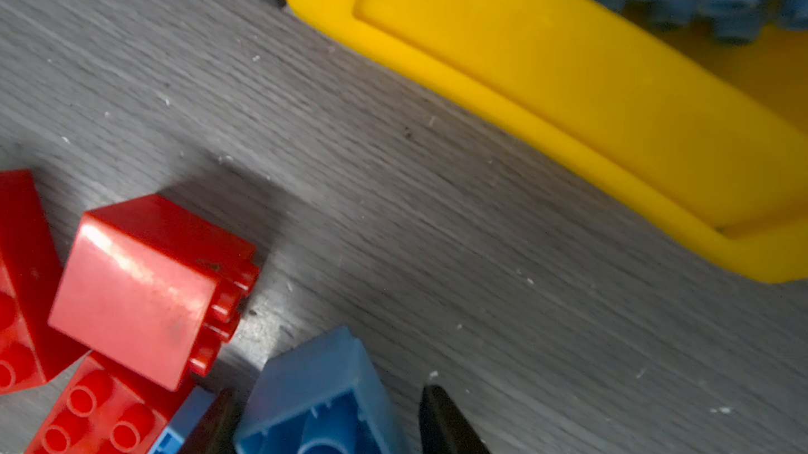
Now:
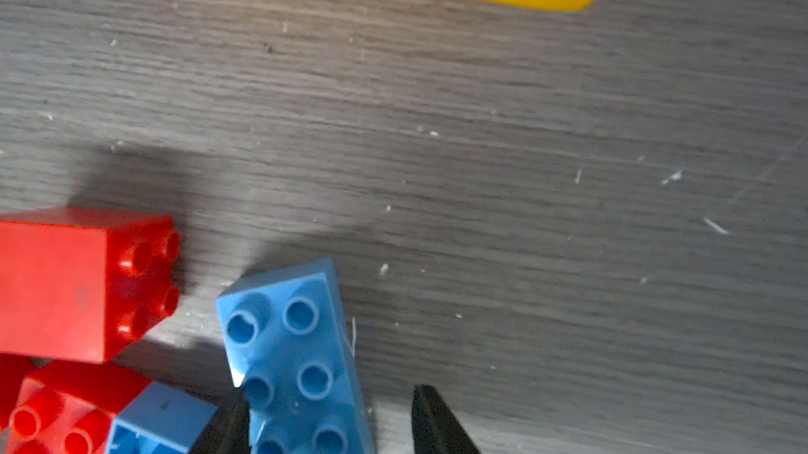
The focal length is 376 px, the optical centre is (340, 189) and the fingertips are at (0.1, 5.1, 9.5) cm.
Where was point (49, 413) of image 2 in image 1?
[103, 395]
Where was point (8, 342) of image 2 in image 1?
[92, 340]
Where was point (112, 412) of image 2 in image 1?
[158, 412]
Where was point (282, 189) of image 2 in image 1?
[369, 268]
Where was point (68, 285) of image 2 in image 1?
[162, 313]
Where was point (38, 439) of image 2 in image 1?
[89, 417]
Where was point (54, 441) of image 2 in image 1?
[100, 419]
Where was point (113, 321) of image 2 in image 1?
[192, 356]
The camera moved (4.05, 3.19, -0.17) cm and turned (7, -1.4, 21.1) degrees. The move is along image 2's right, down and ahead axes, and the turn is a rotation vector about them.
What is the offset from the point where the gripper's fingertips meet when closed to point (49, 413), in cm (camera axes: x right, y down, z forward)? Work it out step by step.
Match in image 1: (103, 395)
Lens distortion: small
Corrected for the turn = (103, 395) rotated by (-7, 1.4, -21.1) degrees = (199, 534)
Shift in x = 199 − 49 = 150 px
Pixels from centre = 199 − 340 = -141 px
Depth = (focal length × move right − pixels from centre × move ahead) ÷ shift = (376 × 4.05 − (-141) × (-0.17)) ÷ 150 = (1522.8 − 23.97) ÷ 150 = 1498.83 ÷ 150 = 10.0 cm
Right of the camera ≈ -7.8 cm
Down from the camera ≈ 5.6 cm
Offset = (right, down, depth) − fingertips = (-7.8, 5.6, 10.0) − (0.1, 5.1, 9.5) = (-7.9, 0.5, 0.5) cm
Would the fingertips close on that exact spot? no
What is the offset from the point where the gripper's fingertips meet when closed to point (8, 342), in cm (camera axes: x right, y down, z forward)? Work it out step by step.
Match in image 1: (92, 340)
Lens distortion: small
Corrected for the turn = (92, 340) rotated by (-7, 1.4, -21.1) degrees = (170, 478)
Shift in x = 170 − 8 = 162 px
Pixels from centre = 170 − 340 = -170 px
Depth = (focal length × move right − pixels from centre × move ahead) ÷ shift = (376 × 4.05 − (-170) × (-0.17)) ÷ 162 = (1522.8 − 28.9) ÷ 162 = 1493.9 ÷ 162 = 9.2 cm
Right of the camera ≈ -8.2 cm
Down from the camera ≈ 3.5 cm
Offset = (right, down, depth) − fingertips = (-8.2, 3.5, 9.2) − (0.1, 5.1, 9.5) = (-8.3, -1.6, -0.3) cm
Would the fingertips close on that exact spot? no
